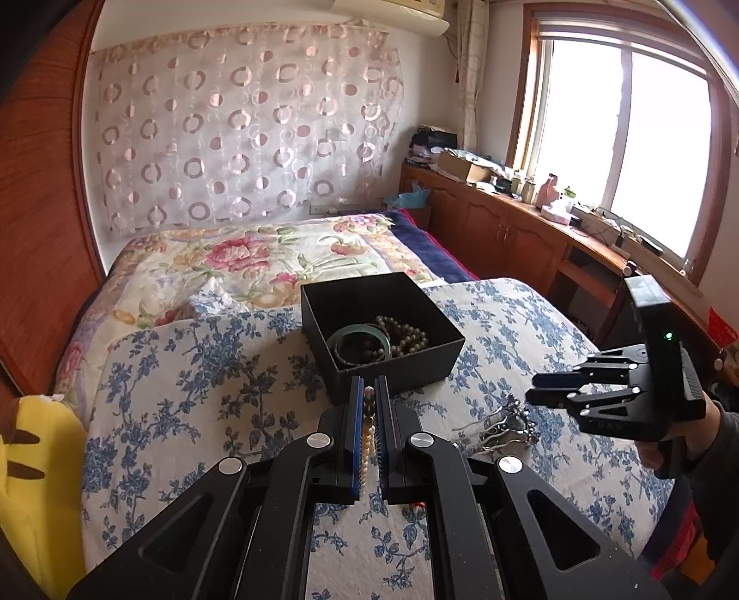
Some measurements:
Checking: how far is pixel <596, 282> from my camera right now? The depth is 973 mm.
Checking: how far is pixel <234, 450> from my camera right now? The depth is 199 mm.
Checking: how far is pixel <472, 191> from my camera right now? The depth is 1559 mm.
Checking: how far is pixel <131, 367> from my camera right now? The depth is 238 mm.
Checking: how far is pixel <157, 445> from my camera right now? The depth is 182 mm.
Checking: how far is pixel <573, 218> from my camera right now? The depth is 1240 mm.
